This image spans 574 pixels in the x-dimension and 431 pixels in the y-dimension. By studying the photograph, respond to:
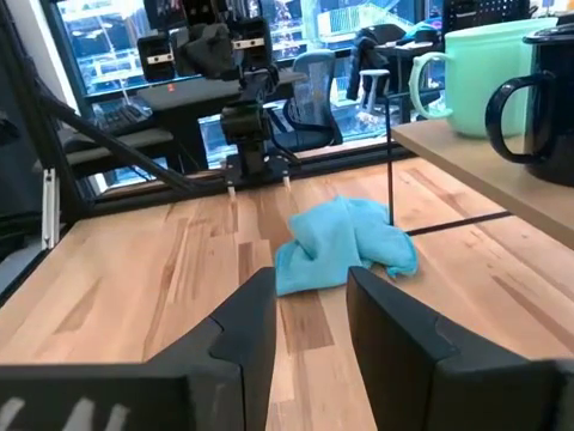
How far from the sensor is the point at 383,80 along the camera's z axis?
3314 mm

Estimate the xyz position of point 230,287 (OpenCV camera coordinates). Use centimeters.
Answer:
(-6.9, 8.7, 46.9)

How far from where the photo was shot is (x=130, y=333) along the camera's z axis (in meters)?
0.418

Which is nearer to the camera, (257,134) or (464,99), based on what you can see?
(464,99)

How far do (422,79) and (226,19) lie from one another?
0.297m

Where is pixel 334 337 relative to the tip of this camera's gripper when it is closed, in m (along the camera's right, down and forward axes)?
(0.036, 0.096, 0.261)

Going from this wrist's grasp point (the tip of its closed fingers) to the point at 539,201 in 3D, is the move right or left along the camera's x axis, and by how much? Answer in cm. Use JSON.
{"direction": "right", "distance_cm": 14.5}

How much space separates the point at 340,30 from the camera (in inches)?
135.56

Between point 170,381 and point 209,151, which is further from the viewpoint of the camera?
point 209,151

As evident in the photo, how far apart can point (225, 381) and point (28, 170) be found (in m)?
3.367

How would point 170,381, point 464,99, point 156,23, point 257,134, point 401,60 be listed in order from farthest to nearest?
point 401,60, point 156,23, point 257,134, point 464,99, point 170,381

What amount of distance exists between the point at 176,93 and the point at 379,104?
271.4cm

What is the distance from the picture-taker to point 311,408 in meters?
0.304

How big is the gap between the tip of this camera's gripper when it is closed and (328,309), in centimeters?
31.0

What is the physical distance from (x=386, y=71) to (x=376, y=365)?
339.4 centimetres

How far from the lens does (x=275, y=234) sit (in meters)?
0.579

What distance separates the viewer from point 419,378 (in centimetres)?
6.4

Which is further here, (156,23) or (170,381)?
(156,23)

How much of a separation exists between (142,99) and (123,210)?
688mm

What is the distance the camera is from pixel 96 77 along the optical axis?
3262 millimetres

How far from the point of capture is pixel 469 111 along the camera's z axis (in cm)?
35.1

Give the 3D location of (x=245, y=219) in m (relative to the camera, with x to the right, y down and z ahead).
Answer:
(-0.068, 0.007, 0.638)

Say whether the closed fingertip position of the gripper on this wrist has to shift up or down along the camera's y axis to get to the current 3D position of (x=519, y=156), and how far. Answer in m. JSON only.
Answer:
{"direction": "up", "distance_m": 0.058}

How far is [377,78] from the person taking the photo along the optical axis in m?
3.336

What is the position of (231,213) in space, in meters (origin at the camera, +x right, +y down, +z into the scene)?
(-0.096, -0.003, 0.673)

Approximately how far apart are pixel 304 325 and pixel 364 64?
343.2 cm

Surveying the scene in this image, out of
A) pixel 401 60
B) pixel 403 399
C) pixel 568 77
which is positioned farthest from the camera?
pixel 401 60
